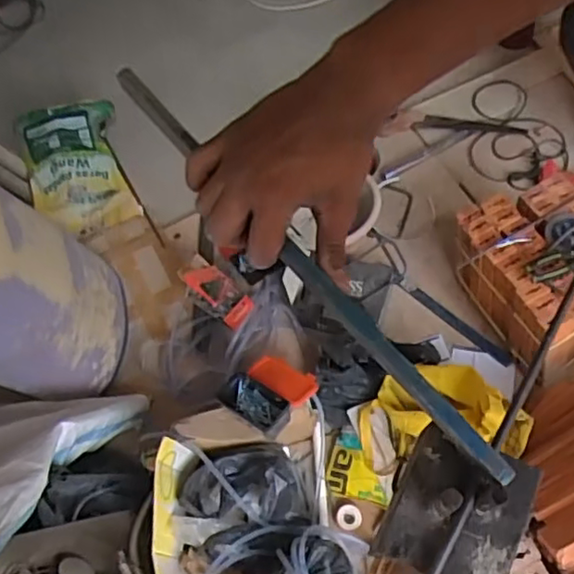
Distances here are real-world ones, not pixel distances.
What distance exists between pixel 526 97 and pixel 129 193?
109.0cm

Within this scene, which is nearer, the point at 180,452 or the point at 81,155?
the point at 180,452

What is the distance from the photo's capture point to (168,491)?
1.174m

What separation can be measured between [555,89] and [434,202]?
1.524 feet

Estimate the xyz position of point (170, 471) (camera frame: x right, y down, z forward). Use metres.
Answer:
(-0.213, 0.344, 1.185)

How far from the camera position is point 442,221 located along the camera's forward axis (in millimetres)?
1649

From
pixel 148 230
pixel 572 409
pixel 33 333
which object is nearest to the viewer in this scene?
pixel 572 409

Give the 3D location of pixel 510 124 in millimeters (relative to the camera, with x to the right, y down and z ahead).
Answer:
(621, -448, 1748)

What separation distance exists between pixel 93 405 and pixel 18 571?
1.225 ft

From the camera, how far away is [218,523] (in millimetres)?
1142

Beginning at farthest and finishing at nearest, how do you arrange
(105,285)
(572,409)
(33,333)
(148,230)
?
(148,230) > (105,285) > (33,333) > (572,409)

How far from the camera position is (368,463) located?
127.7 centimetres

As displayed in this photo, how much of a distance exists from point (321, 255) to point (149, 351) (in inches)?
45.78

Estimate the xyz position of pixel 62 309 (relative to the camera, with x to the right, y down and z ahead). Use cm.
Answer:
(-43.0, 4.8, 129.3)

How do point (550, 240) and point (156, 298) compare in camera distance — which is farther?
point (156, 298)

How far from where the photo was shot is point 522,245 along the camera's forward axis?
51.01 inches

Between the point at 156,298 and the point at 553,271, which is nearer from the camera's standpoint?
the point at 553,271

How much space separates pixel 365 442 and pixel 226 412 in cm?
29.4

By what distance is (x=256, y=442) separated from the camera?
4.138ft

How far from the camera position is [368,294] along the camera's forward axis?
1467 millimetres

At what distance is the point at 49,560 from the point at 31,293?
491 millimetres

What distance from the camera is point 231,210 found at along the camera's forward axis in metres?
0.417

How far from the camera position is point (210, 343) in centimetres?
144.4
